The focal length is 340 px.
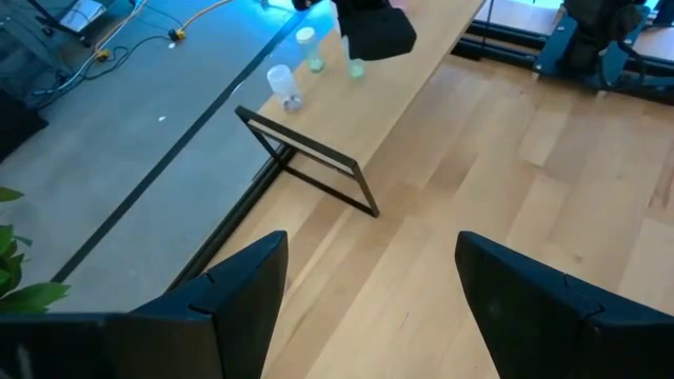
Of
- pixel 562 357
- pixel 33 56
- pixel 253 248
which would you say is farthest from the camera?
pixel 33 56

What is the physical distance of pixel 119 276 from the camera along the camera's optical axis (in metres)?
1.587

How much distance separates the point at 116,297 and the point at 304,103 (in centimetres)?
155.0

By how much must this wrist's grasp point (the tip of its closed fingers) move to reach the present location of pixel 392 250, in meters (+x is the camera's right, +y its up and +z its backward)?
(0.069, -0.068, -0.406)

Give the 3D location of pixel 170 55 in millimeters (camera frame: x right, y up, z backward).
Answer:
(-1185, 957, -2353)

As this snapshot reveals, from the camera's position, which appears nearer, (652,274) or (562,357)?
(562,357)

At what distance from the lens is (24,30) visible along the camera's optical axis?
2.359 metres

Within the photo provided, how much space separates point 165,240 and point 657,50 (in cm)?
179.9

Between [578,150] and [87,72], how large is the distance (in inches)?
120.29

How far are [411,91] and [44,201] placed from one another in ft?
7.611

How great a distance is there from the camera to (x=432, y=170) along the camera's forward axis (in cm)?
56.4

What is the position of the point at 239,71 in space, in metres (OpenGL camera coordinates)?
(-0.626, 0.757, -2.112)

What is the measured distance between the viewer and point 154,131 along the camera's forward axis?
2.017 m

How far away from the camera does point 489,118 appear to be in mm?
589

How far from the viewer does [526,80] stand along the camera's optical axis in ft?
2.002

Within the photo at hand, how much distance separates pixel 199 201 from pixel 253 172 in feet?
1.000

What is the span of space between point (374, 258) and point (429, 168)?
17.7cm

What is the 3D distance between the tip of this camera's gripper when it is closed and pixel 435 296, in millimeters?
401

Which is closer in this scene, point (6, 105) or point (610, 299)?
point (610, 299)

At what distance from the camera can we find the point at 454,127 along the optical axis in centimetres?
59.5

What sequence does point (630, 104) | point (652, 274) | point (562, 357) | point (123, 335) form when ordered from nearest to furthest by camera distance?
1. point (123, 335)
2. point (562, 357)
3. point (652, 274)
4. point (630, 104)

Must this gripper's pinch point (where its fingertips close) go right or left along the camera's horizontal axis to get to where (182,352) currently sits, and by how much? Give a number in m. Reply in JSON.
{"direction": "left", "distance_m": 0.035}

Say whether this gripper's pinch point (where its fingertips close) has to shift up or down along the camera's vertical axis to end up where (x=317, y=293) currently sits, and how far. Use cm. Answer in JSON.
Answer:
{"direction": "down", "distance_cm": 13.1}

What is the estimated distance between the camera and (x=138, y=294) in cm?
152.3

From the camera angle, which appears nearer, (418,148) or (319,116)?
(319,116)

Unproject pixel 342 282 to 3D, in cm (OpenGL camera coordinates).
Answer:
(0.4, -13.4, -50.7)

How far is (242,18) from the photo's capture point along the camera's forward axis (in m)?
2.384
